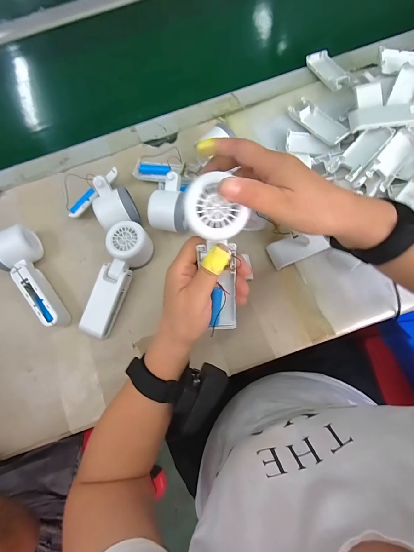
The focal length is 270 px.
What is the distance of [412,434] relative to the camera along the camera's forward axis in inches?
8.88

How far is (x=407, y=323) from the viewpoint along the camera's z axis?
547 mm

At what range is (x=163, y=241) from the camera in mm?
433

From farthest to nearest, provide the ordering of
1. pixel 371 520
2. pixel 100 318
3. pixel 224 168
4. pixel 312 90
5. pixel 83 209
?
pixel 312 90 > pixel 83 209 > pixel 100 318 > pixel 224 168 > pixel 371 520

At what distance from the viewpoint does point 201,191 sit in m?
0.231

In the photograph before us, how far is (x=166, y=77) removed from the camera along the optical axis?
0.608 metres

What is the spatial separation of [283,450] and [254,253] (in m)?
0.253

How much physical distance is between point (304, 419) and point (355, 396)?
22.4 cm

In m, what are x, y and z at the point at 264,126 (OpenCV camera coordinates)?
(0.096, -0.251, 0.459)

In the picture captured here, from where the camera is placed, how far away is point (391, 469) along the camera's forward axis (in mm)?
209

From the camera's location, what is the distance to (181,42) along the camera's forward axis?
0.561 meters

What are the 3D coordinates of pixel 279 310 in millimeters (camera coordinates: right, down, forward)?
(106, 51, 400)

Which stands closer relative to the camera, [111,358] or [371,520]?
[371,520]

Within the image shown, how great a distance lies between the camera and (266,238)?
416mm

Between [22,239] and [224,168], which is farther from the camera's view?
[22,239]

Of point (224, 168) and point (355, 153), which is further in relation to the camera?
point (355, 153)

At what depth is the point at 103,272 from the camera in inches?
15.37

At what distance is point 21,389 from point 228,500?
0.314 m

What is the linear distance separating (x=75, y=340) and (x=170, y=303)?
21.9 cm

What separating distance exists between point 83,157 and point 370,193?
1.541 feet

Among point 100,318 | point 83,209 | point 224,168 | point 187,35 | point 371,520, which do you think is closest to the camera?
point 371,520

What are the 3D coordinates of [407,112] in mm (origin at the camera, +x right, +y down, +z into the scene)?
(291, -239, 399)

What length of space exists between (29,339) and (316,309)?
0.419 m
